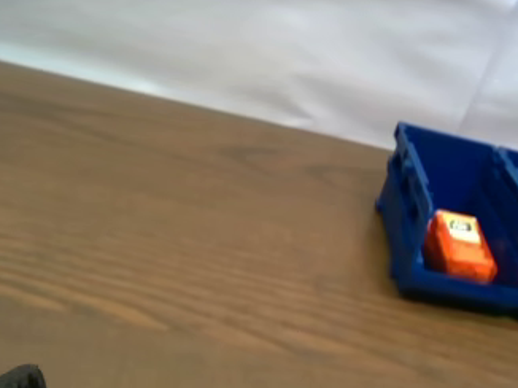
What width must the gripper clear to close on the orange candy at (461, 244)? Approximately 49 millimetres.
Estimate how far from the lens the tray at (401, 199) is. I'd say 425 millimetres.
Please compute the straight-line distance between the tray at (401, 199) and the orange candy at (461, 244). My estimate is 62 millimetres.
